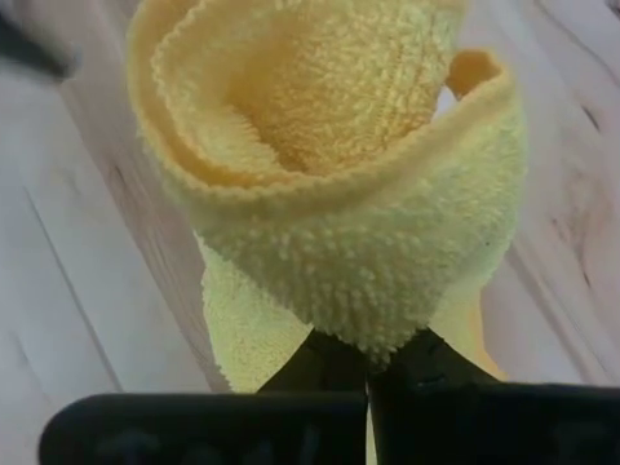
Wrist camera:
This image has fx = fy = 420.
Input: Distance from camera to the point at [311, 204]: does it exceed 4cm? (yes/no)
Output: Yes
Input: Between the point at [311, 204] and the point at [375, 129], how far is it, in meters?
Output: 0.023
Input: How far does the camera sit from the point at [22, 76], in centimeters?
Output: 23.8
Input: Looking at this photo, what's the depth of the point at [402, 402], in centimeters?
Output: 6.6
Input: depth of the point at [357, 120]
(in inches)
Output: 3.4
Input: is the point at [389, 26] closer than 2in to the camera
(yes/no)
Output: No
